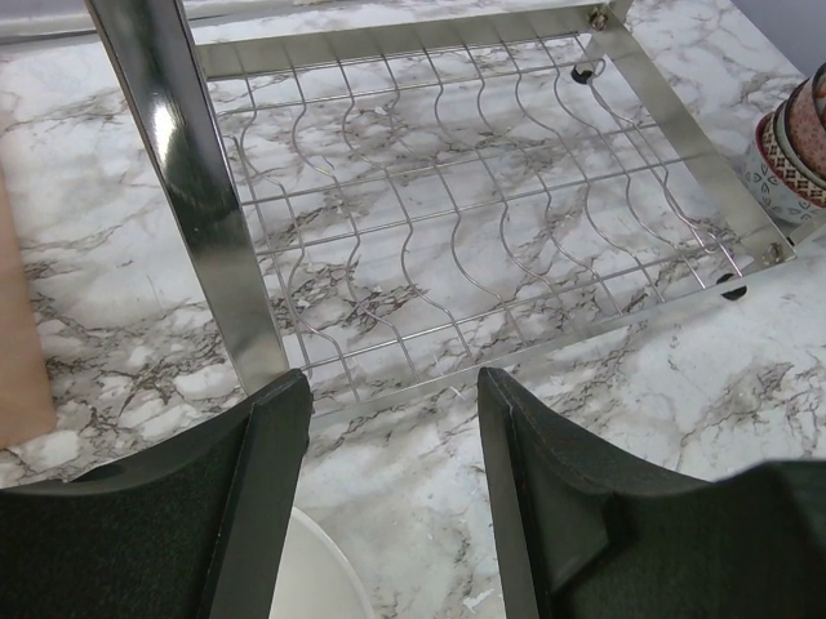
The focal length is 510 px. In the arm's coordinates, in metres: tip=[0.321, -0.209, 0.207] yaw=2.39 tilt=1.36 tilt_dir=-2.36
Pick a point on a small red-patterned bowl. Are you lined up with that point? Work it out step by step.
Small red-patterned bowl: at (804, 119)
Going straight down, the gripper lands at: (356, 486)
Gap right in the picture: about 0.332 m
Gap up in the picture: about 0.265 m
Picture right, in the arm's axes = (cos(yaw), sin(yaw)) = (cos(2.39), sin(2.39)) = (-0.731, 0.683)
Picture up, in the arm's axes = (-sin(yaw), cos(yaw)) = (-0.683, -0.731)
Move = gap right * picture right + gap up * picture up = 0.332 * (-0.731, 0.683) + 0.265 * (-0.683, -0.731) = (-0.424, 0.033) m
Goal = tip + move = (0.321, -0.209) + (-0.424, 0.033) = (-0.103, -0.176) m
Length of the move = sqrt((-0.424)^2 + 0.033^2) = 0.425 m
Lined up (within 0.02 m)? 0.425 >= 0.02, so no
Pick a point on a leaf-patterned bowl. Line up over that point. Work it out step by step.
Leaf-patterned bowl: at (776, 196)
Going straight down, the gripper lands at: (356, 486)
Gap right in the picture: about 0.346 m
Gap up in the picture: about 0.237 m
Picture right, in the arm's axes = (cos(yaw), sin(yaw)) = (cos(2.39), sin(2.39)) = (-0.731, 0.683)
Picture up, in the arm's axes = (-sin(yaw), cos(yaw)) = (-0.683, -0.731)
Move = gap right * picture right + gap up * picture up = 0.346 * (-0.731, 0.683) + 0.237 * (-0.683, -0.731) = (-0.415, 0.063) m
Goal = tip + move = (0.321, -0.209) + (-0.415, 0.063) = (-0.094, -0.146) m
Length of the move = sqrt((-0.415)^2 + 0.063^2) = 0.420 m
Lined up before the move (within 0.02 m)? 0.420 >= 0.02, so no
